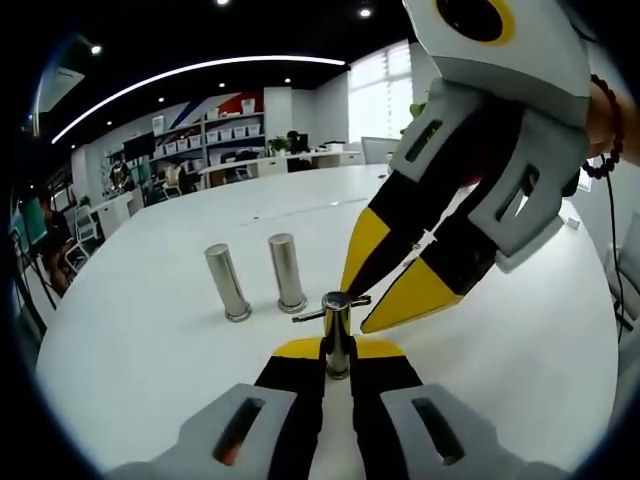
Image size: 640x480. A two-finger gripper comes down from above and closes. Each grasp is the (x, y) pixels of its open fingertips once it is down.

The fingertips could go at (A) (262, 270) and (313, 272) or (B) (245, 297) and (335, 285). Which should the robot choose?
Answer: A

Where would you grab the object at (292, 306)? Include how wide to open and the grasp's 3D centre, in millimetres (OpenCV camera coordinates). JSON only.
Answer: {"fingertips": [[249, 274], [325, 268]], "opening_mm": 62, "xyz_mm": [-37, 23, 166]}

